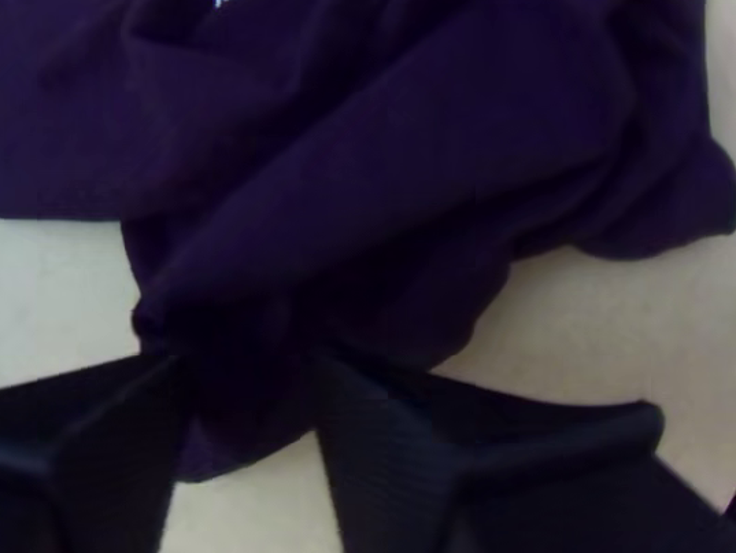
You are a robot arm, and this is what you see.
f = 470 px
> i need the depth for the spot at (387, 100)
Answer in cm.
11.4 cm from the camera.
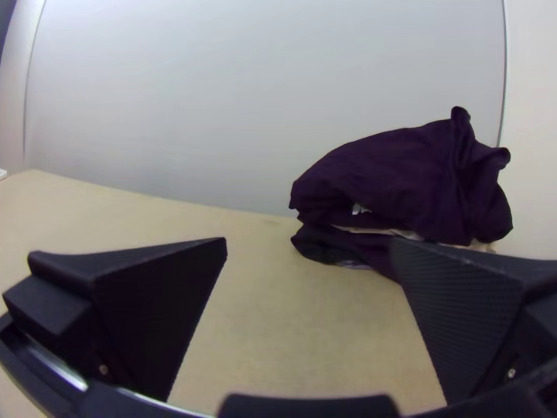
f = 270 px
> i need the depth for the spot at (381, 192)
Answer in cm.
31.8 cm from the camera.
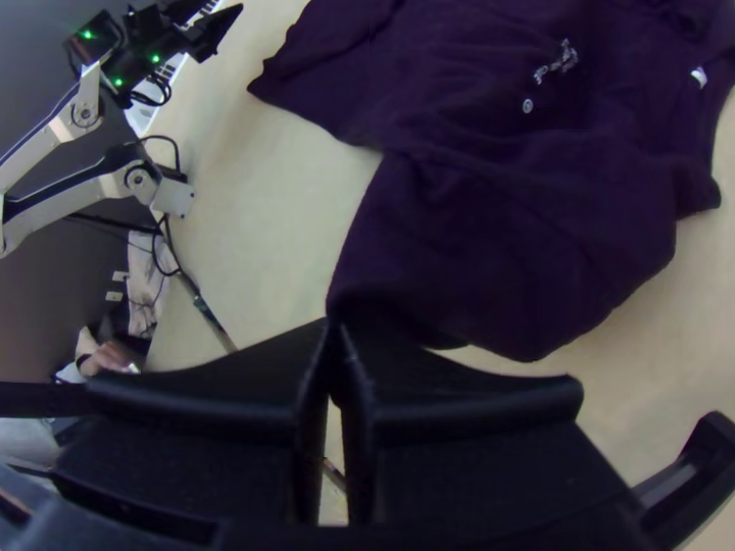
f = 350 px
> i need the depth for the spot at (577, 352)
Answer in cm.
23.3 cm from the camera.
